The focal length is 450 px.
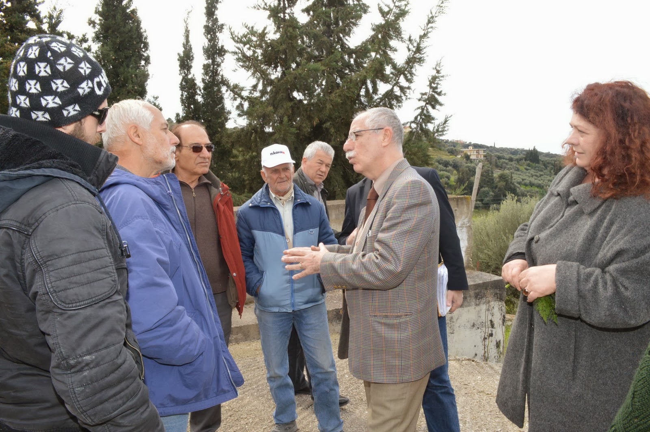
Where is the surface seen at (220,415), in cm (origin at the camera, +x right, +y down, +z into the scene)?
(-66, 127, 288)

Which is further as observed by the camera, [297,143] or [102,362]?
[297,143]

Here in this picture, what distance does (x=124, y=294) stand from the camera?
4.60 feet

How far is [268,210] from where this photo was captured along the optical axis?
3428mm

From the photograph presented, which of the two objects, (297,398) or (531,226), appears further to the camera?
(297,398)

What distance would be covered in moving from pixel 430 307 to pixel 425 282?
151mm

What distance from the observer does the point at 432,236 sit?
7.64ft

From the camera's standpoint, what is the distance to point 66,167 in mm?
1254

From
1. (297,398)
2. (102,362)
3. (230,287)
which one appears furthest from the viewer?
(297,398)

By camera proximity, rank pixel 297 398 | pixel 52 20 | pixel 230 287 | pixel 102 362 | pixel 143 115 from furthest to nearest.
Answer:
pixel 52 20, pixel 297 398, pixel 230 287, pixel 143 115, pixel 102 362

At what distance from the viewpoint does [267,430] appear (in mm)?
3568

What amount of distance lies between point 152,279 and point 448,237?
213 centimetres

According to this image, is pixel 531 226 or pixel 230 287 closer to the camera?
pixel 531 226

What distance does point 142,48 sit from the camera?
11266 mm

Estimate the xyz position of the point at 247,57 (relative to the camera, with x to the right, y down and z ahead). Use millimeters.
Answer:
(-1654, -3400, 9688)

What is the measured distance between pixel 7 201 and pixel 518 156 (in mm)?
25072

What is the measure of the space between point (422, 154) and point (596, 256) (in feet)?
27.4

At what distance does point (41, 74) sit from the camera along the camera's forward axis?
1.34 meters

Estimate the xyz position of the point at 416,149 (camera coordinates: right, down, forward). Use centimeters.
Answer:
(199, -145, 988)

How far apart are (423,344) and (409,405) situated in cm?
33

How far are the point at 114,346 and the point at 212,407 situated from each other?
6.14ft

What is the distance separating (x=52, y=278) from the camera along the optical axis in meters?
1.14

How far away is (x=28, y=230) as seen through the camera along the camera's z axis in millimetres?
1163
